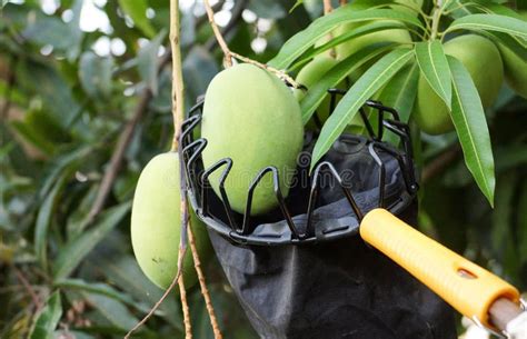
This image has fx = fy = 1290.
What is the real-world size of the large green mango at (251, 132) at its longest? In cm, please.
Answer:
10.8 centimeters
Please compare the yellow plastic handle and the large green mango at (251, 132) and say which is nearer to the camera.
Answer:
The yellow plastic handle
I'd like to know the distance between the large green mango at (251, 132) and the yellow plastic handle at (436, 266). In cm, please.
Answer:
21.5 centimeters
